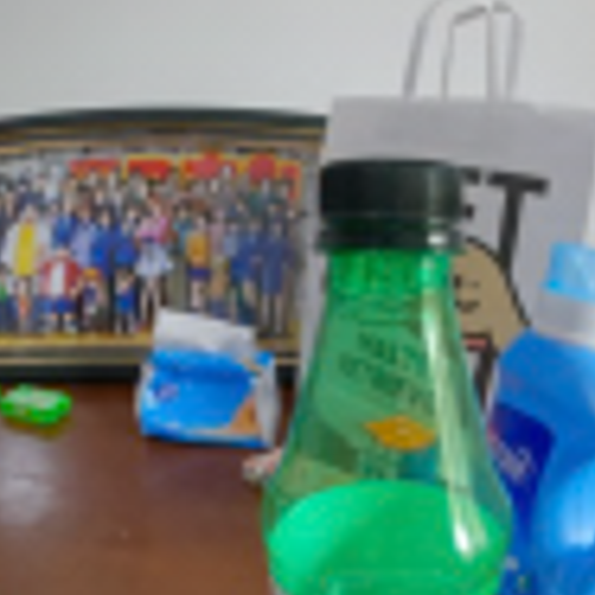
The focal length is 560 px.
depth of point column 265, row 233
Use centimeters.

Depth: 72.5 cm.

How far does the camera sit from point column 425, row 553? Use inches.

Roughly 3.4 in.

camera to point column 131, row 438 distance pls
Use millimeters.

Somewhere near 547 mm.

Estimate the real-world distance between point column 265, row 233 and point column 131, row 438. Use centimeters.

About 31.2 cm apart.

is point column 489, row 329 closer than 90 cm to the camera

yes

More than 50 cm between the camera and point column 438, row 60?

yes

